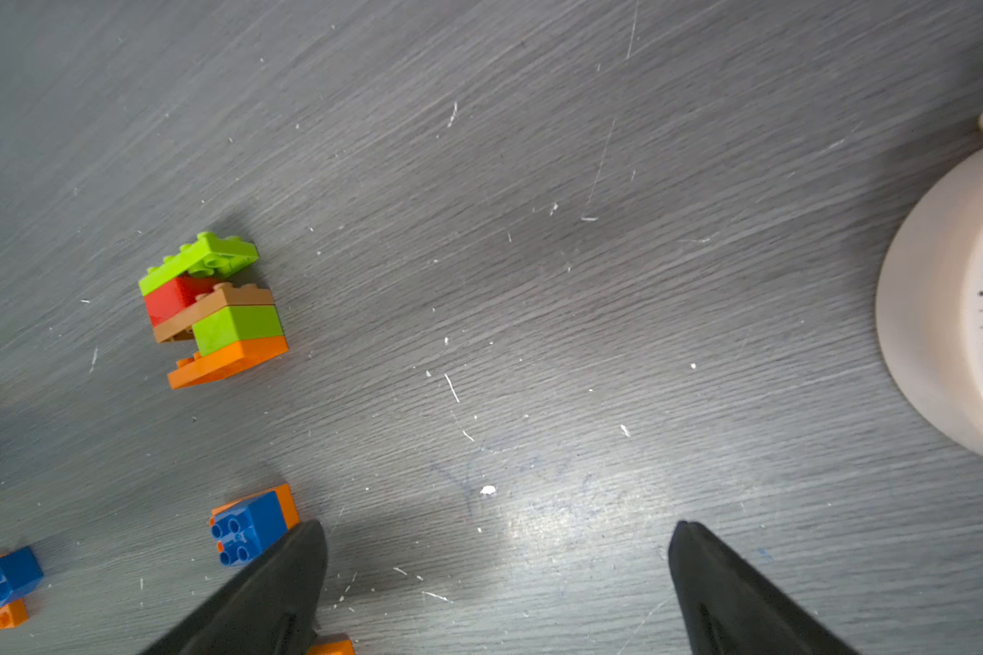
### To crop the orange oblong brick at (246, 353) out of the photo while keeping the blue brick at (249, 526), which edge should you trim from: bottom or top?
Top

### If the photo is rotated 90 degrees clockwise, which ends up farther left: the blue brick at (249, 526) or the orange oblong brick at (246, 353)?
The blue brick

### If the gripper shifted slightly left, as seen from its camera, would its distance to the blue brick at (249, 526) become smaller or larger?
Smaller

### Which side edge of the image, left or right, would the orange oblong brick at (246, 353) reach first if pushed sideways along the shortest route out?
Left

